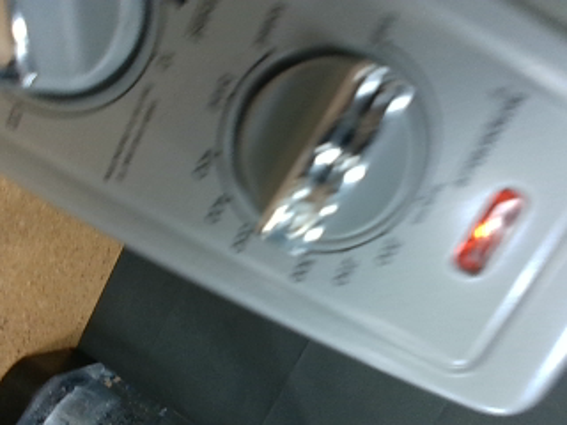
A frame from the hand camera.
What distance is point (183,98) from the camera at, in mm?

Around 110 mm.

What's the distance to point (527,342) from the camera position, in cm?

It's roughly 12.1 cm from the lens.

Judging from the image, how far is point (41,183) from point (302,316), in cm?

Somewhere around 6.3 cm.

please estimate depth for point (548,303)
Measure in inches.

The camera is 4.7 in from point (548,303).

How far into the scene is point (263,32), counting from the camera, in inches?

About 4.2 in.

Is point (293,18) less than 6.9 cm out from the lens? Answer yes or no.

No.

